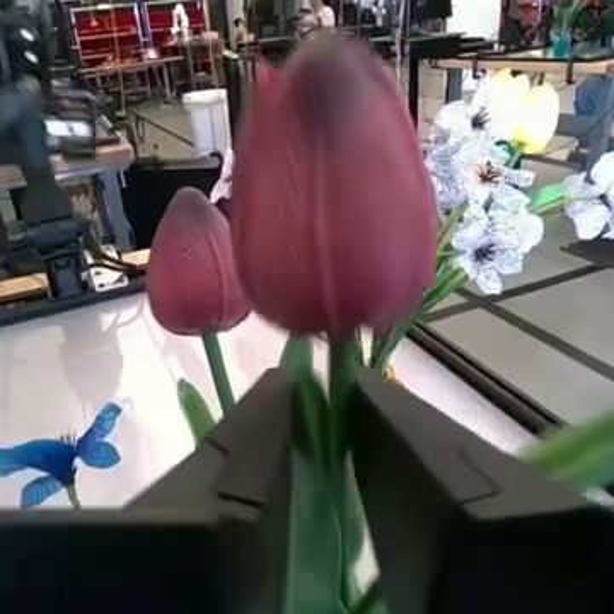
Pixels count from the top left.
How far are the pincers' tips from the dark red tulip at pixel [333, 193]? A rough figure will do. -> 4 cm.
